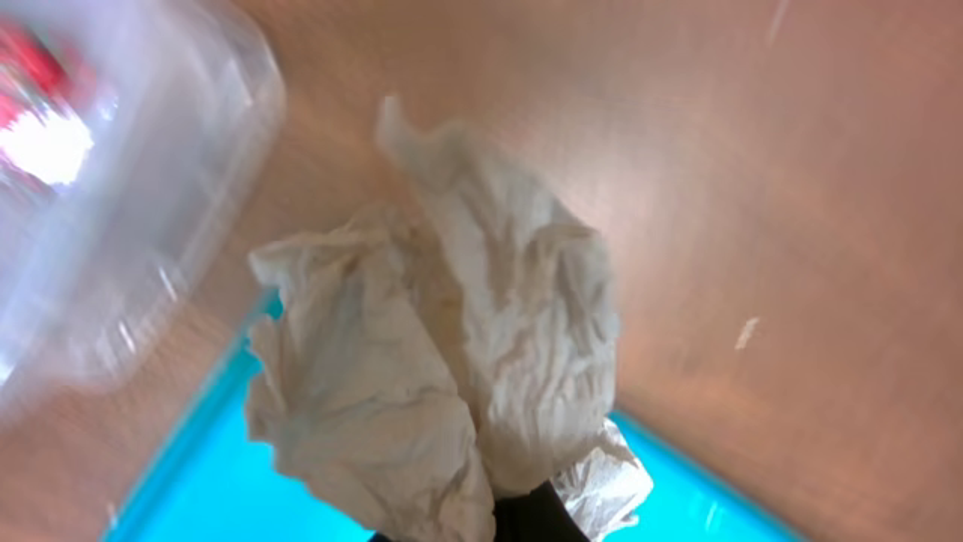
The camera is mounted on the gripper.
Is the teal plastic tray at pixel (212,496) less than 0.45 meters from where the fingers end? yes
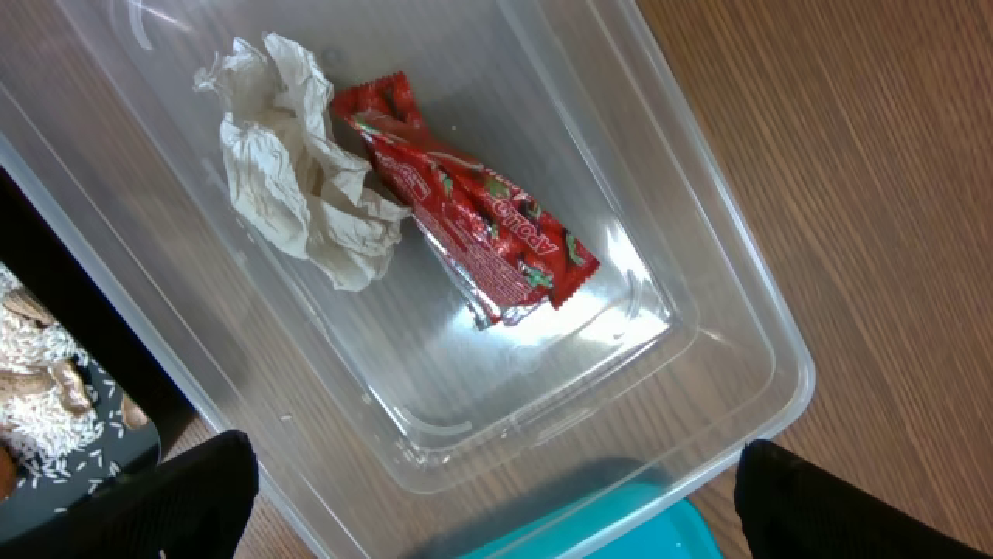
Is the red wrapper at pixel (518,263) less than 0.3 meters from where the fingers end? yes
